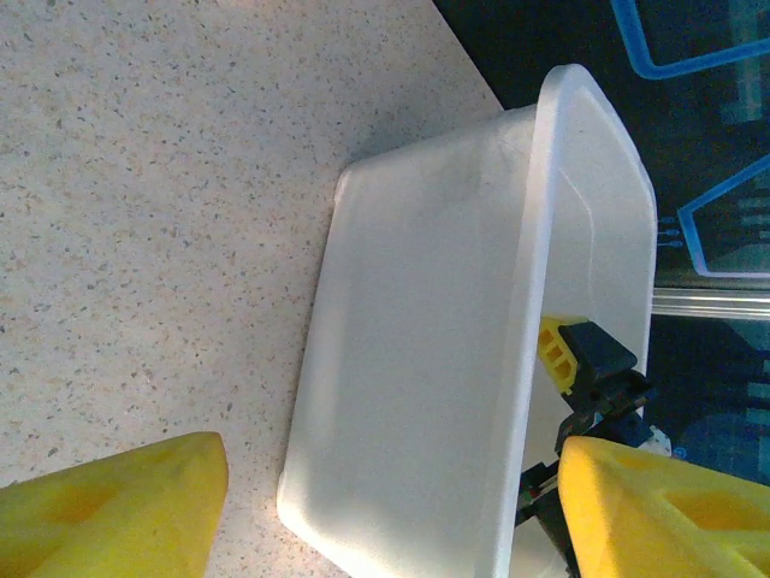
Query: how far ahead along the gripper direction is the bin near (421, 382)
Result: About 13.7 centimetres along the axis.
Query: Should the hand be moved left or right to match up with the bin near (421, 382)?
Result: Right, that's it.
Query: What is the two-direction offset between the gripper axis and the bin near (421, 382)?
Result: Move the gripper 1.6 centimetres to the right and 8.8 centimetres down.
